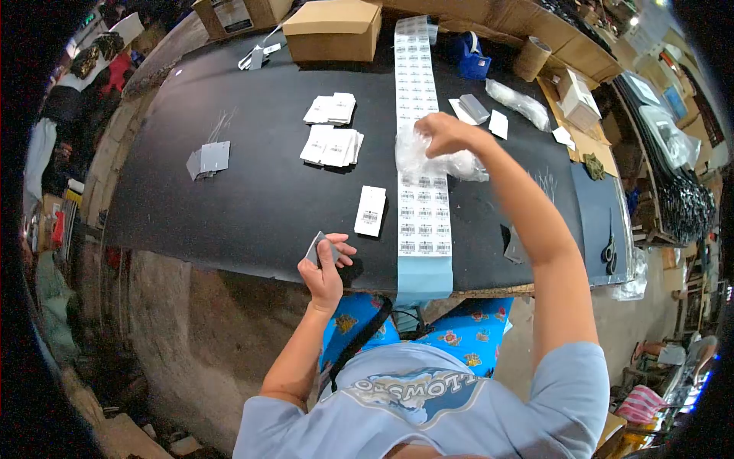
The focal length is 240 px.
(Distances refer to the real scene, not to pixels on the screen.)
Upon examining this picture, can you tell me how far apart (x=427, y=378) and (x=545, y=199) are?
29.2 centimetres

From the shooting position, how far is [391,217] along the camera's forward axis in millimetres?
414

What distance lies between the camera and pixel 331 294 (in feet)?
1.072

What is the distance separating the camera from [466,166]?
411mm

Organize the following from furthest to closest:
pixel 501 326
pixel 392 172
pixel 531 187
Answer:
1. pixel 501 326
2. pixel 392 172
3. pixel 531 187

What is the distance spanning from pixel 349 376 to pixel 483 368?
0.289m

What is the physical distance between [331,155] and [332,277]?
0.228m

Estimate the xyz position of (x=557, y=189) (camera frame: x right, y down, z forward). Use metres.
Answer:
(0.420, -0.088, 0.433)

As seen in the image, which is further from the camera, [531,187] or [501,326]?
[501,326]

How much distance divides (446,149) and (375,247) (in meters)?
0.197

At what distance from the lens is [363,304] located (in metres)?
0.462

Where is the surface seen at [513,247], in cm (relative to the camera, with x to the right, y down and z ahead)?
(25.9, 4.0, 40.3)

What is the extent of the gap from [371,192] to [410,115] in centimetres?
21.0

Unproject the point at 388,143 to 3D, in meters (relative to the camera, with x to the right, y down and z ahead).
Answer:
(0.017, -0.167, 0.449)

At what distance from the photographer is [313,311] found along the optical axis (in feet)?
1.124

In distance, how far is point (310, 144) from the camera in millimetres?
423

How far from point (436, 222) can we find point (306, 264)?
235 mm

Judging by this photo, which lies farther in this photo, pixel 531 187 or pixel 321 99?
pixel 321 99

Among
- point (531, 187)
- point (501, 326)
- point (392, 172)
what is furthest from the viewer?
point (501, 326)

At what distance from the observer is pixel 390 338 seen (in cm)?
44.2

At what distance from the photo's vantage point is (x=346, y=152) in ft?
1.383

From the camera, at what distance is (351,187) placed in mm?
425
